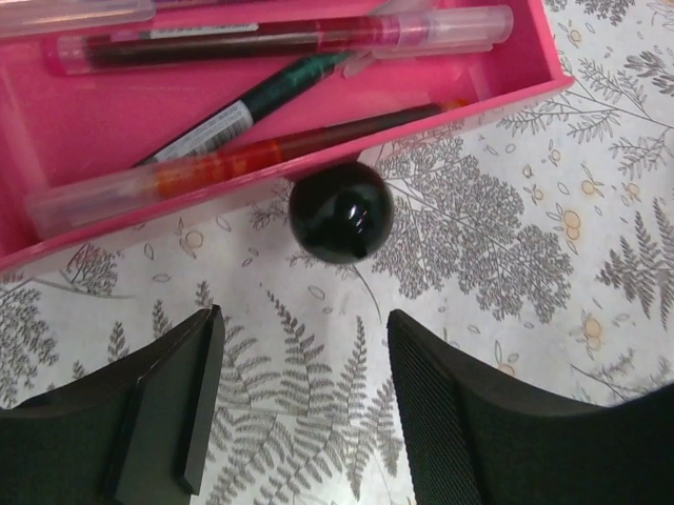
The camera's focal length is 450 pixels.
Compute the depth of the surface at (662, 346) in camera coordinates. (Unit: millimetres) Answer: 263 mm.
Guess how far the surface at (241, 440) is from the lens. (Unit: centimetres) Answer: 18.3 cm.
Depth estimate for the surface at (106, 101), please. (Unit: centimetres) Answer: 12.4 cm.
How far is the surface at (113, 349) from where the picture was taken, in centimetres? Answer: 17.4 cm.
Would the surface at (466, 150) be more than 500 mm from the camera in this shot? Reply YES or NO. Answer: NO.
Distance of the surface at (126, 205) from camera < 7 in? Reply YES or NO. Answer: YES.
